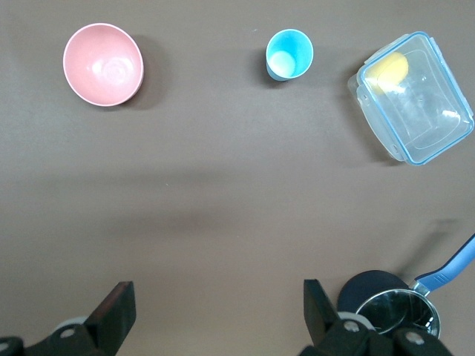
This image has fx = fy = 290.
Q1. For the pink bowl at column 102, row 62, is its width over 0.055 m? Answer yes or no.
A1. yes

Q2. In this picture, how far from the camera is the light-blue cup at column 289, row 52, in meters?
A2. about 0.523 m

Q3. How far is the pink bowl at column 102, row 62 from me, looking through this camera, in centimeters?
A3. about 51.6 cm

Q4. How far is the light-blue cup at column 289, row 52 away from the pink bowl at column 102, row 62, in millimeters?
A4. about 340 mm

